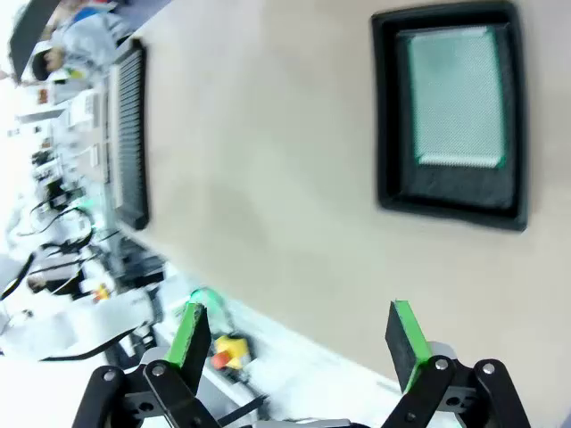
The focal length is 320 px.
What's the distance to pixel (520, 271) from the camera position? 22.2 centimeters
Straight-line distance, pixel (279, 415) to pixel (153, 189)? 68.2 centimeters
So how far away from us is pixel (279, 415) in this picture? 77.5 centimeters
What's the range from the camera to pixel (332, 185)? 35.6 centimeters
